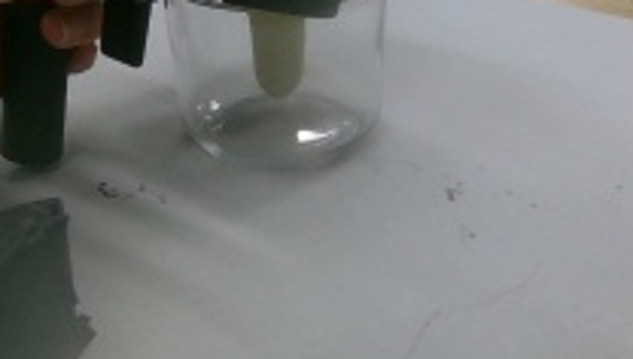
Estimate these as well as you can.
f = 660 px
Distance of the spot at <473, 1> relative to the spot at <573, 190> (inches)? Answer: 8.3 inches
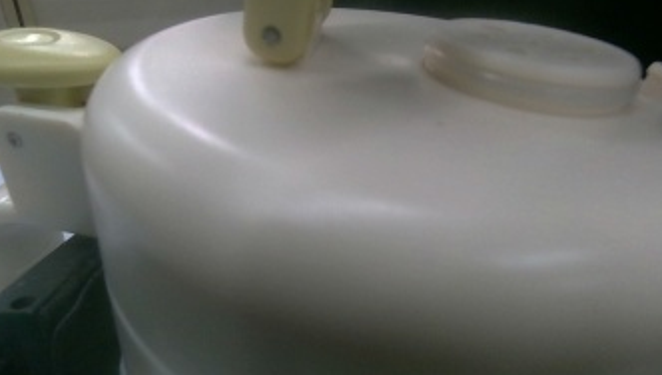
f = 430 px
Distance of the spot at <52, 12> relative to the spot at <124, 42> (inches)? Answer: 7.6 inches
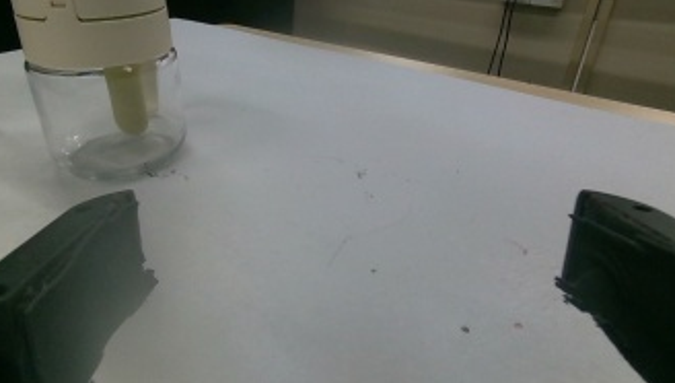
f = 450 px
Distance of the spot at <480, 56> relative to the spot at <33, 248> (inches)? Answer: 61.3 inches
